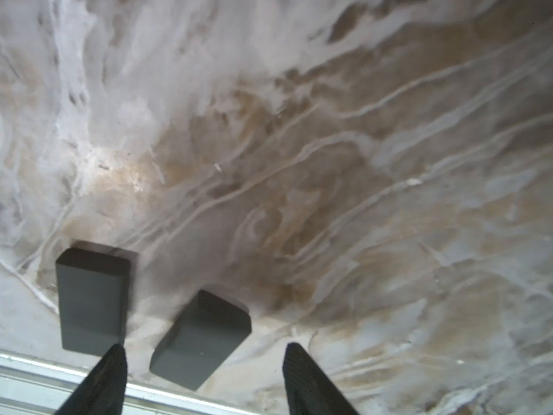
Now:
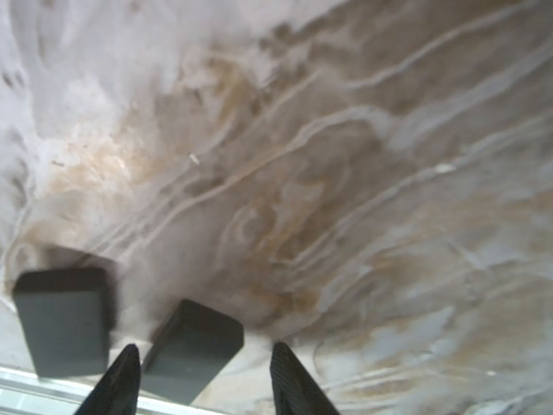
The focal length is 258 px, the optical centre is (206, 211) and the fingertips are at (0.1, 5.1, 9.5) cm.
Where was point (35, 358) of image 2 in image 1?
[63, 333]
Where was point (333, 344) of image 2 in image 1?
[326, 334]
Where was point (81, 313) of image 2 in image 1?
[107, 295]
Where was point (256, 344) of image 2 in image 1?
[260, 333]
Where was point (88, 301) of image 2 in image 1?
[115, 285]
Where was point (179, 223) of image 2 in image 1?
[200, 221]
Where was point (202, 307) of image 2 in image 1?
[215, 297]
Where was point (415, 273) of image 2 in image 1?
[394, 269]
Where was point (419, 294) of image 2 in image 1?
[397, 287]
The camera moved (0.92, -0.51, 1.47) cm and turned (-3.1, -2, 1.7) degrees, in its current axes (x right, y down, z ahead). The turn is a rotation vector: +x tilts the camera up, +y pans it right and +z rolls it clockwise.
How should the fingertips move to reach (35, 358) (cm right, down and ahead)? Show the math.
In image 1: (63, 333)
Lens distortion: small
Without the rotation = (63, 333) rotated by (3.1, 2, -1.7) degrees = (81, 318)
Disparity in x = 81 - 35 = 46 px
Pixels from centre = 81 - 206 = -125 px
Depth = (focal length * move right - pixels from centre * move ahead) / disparity = (258 * 0.92 - (-125) * 1.47) / 46 = (237.36 - (-183.75)) / 46 = 421.11 / 46 = 9.2 cm
Right of the camera: about -6.1 cm
Down from the camera: about 4.9 cm
From the fingertips = (right, down, depth) - fingertips = (-6.1, 4.9, 9.2) - (0.1, 5.1, 9.5) = (-6.2, -0.2, -0.3) cm
Is that point where the fingertips would close? no
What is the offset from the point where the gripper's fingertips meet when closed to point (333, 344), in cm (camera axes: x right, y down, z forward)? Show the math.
In image 1: (326, 334)
Lens distortion: small
Without the rotation = (326, 334) rotated by (3.1, 2, -1.7) degrees = (338, 316)
Disparity in y = 316 - 344 = -28 px
Pixels from centre = 316 - 211 = 105 px
Depth = (focal length * move down - pixels from centre * move ahead) / disparity = (258 * (-0.51) - 105 * 1.47) / (-28) = (-131.58 - 154.35) / (-28) = -285.93 / (-28) = 10.2 cm
Right of the camera: about 5.0 cm
Down from the camera: about 4.9 cm
From the fingertips = (right, down, depth) - fingertips = (5.0, 4.9, 10.2) - (0.1, 5.1, 9.5) = (4.9, -0.2, 0.7) cm
Is that point where the fingertips would close? maybe
